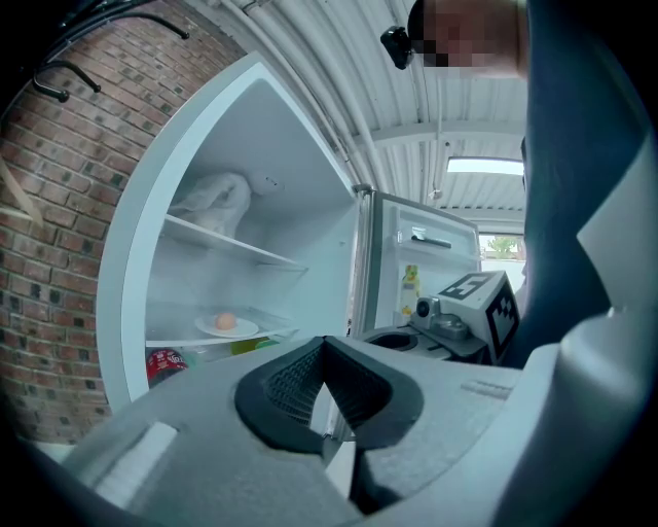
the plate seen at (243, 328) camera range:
33.1 centimetres
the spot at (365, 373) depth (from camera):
6.7 centimetres
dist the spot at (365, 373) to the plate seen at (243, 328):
36.3 centimetres
